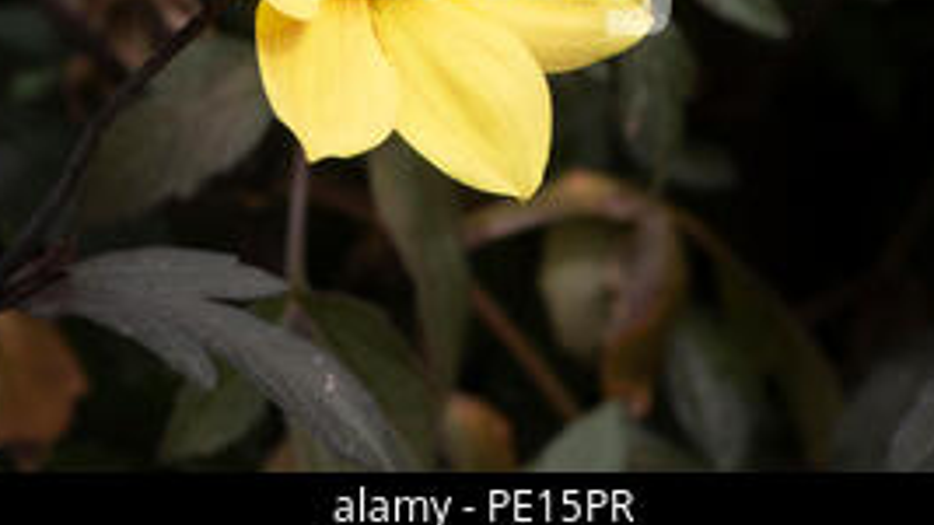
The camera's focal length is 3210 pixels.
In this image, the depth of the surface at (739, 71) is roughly 72 cm.
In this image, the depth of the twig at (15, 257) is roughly 46 cm.
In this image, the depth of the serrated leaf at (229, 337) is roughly 45 cm.
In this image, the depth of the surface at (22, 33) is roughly 67 cm.
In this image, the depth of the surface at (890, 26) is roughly 75 cm.
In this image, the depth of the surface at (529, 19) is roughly 44 cm.
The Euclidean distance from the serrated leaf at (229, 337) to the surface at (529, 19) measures 6 cm.
